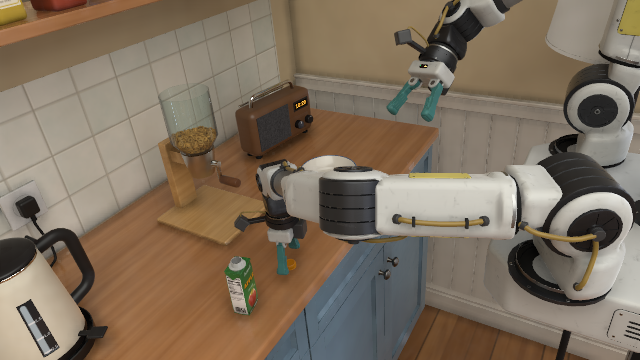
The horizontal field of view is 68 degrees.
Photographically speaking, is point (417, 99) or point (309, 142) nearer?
point (309, 142)

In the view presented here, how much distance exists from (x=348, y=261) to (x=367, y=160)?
346 millimetres

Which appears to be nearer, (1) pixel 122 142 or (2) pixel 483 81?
(1) pixel 122 142

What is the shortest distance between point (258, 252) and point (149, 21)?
26.21 inches

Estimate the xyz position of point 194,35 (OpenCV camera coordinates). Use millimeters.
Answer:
(-361, -416, 1373)

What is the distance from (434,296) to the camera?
2.056m

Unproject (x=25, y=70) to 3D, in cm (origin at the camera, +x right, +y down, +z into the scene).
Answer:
(-61.3, -22.8, 99.3)

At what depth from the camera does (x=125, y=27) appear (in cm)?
117.6

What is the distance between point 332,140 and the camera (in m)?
1.525

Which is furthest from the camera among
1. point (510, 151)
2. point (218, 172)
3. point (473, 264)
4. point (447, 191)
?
point (473, 264)

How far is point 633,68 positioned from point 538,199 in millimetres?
395

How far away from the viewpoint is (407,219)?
1.881 ft

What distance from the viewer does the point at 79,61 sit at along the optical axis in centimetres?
109.1

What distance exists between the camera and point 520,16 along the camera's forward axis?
1367 mm

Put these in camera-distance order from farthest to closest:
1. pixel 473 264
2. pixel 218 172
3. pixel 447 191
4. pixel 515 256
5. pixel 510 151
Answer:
pixel 473 264
pixel 510 151
pixel 218 172
pixel 515 256
pixel 447 191

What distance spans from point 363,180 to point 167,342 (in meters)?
0.531

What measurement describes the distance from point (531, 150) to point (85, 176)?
101.0 centimetres

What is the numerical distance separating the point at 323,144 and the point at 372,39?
1.398 feet

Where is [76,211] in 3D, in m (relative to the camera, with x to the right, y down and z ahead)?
(-0.593, 0.077, 1.162)

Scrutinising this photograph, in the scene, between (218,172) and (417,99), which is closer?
(218,172)

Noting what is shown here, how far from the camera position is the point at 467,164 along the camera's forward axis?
1.677 meters

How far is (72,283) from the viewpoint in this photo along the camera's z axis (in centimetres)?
103.7

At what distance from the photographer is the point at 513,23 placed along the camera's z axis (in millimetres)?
1385
